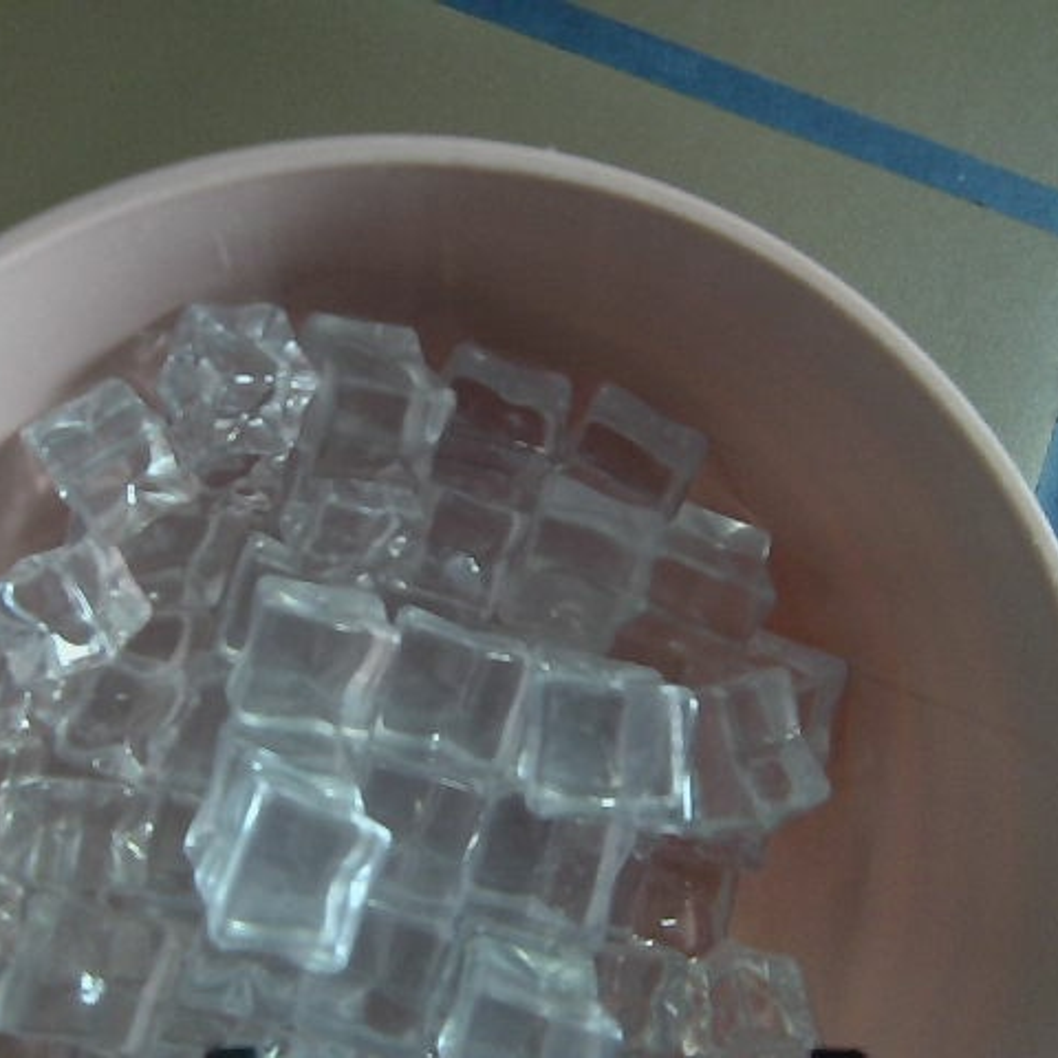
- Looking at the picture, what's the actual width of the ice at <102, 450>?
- About 1.9 cm across.
